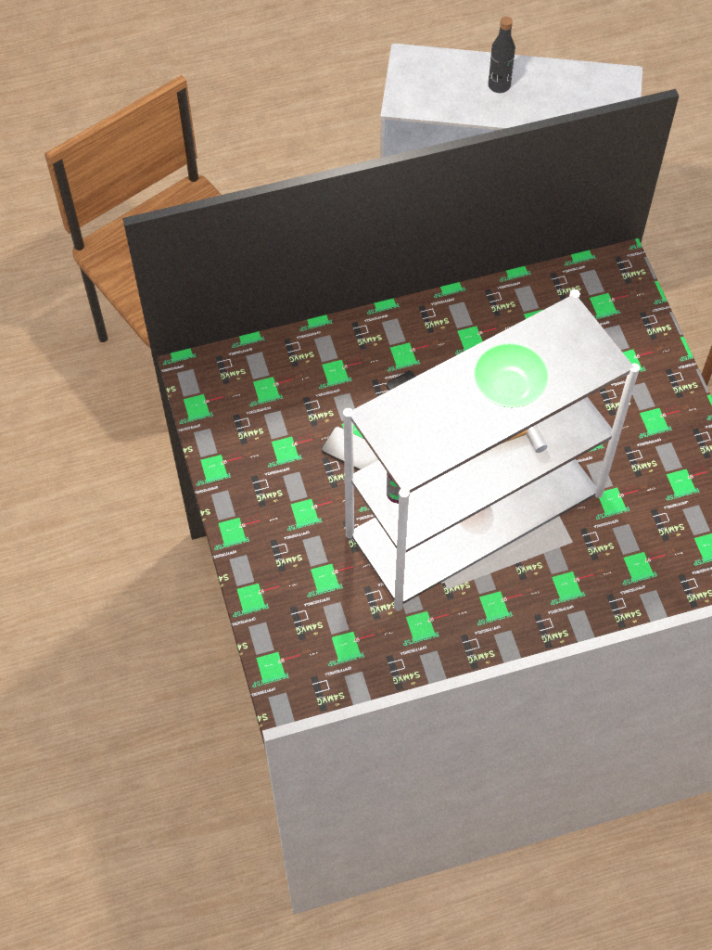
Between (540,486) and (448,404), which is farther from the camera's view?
(540,486)

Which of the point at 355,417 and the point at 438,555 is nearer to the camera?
the point at 355,417

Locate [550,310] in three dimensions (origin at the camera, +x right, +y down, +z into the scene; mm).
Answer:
(370, -314, 3051)

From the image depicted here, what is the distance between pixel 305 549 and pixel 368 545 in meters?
0.134

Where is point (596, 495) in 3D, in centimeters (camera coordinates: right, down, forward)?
(51.7, 4.5, 343.6)

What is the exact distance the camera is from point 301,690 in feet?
10.618

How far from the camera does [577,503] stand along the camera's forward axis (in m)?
3.417

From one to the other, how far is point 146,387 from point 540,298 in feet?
4.747

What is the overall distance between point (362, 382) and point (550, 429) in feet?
1.755

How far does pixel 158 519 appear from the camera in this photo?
14.686ft

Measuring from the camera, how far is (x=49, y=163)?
4.030 meters

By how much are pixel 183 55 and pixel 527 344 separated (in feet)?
8.823

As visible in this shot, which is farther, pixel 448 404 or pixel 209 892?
pixel 209 892

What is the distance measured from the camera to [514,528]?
339.0cm

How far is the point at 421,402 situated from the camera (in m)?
2.956

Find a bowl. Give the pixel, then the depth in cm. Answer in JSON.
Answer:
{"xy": [511, 375], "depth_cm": 297.8}

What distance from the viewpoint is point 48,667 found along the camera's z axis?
14.012 ft

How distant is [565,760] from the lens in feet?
11.337
